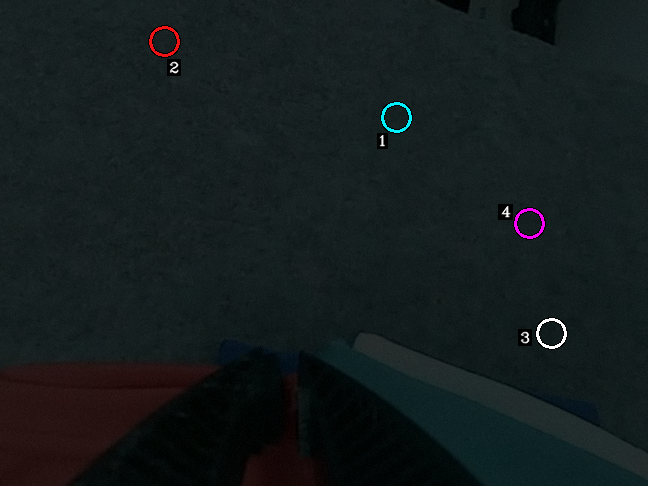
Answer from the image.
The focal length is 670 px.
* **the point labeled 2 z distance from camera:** 12.8 inches
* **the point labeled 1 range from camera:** 13.6 inches
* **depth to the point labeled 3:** 13.3 inches
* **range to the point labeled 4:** 13.7 inches
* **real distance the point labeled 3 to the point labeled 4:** 2.3 inches
